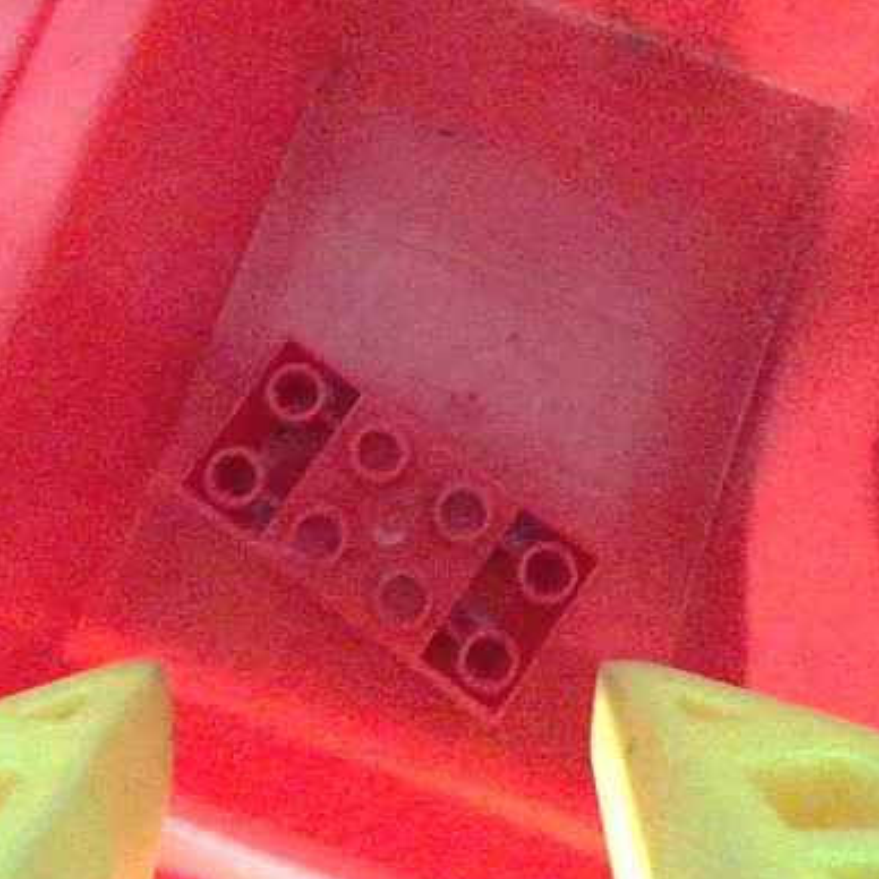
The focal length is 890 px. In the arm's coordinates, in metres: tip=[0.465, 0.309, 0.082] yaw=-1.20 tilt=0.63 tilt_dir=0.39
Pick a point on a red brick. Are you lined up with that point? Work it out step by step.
Red brick: pixel (383, 540)
Spot straight below the gripper: (386, 650)
Offset right in the picture ≈ 0.000 m
Offset up in the picture ≈ 0.017 m
Picture right, in the arm's axes = (cos(yaw), sin(yaw)) = (cos(-1.20), sin(-1.20)) = (0.362, -0.932)
Picture up, in the arm's axes = (-sin(yaw), cos(yaw)) = (0.932, 0.362)
Move = offset right × picture right + offset up × picture up = 0.000 × (0.362, -0.932) + 0.017 × (0.932, 0.362) = (0.016, 0.006) m
Goal = tip + move = (0.465, 0.309) + (0.016, 0.006) = (0.481, 0.315) m
Length of the move = √(0.016² + 0.006²) = 0.017 m
Lined up (within 0.02 m)? 0.017 < 0.02, so yes
